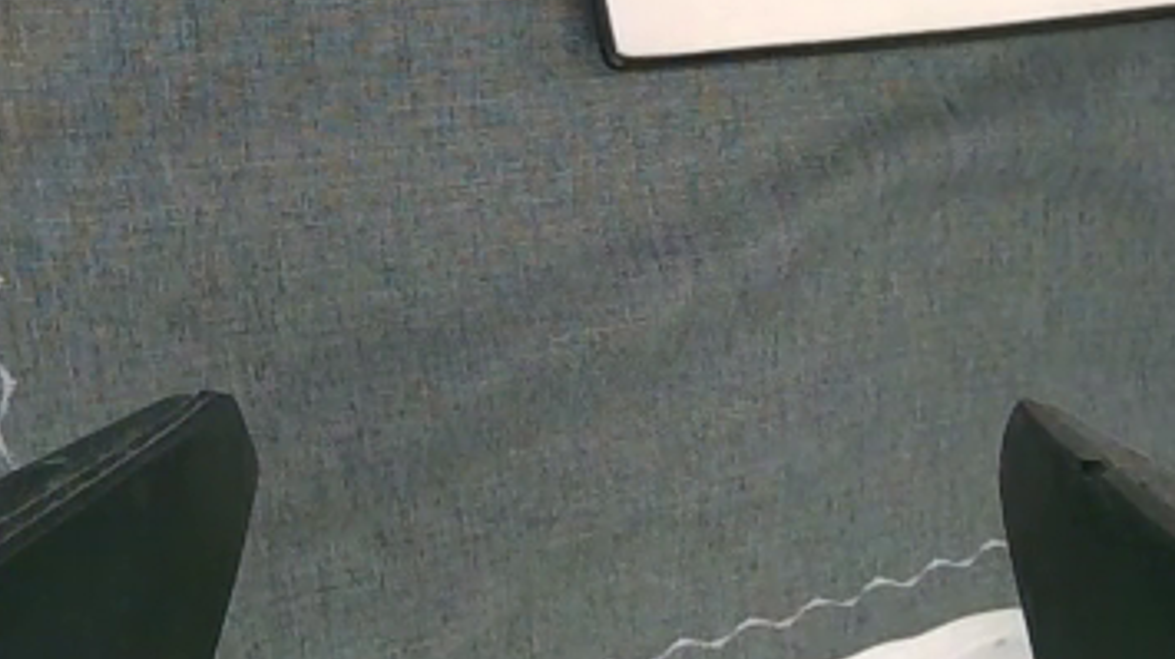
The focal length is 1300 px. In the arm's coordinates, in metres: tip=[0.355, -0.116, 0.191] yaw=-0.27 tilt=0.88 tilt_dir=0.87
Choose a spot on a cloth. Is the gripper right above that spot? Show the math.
Cloth: at (627, 379)
Spot straight below the gripper: (314, 265)
Error right in the image ≈ 0.082 m
Error up in the image ≈ -0.034 m
Image right, in the arm's axes = (cos(yaw), sin(yaw)) = (cos(-0.27), sin(-0.27)) = (0.964, -0.267)
Image up, in the arm's axes = (-sin(yaw), cos(yaw)) = (0.267, 0.964)
Move = error right × image right + error up × image up = 0.082 × (0.964, -0.267) + (-0.034) × (0.267, 0.964) = (0.070, -0.055) m
New position = tip + move = (0.355, -0.116) + (0.070, -0.055) = (0.425, -0.171) m
Length of the move = √(0.070² + (-0.055)²) = 0.089 m
Lined up (within 0.02 m)? 0.089 ≥ 0.02, so no
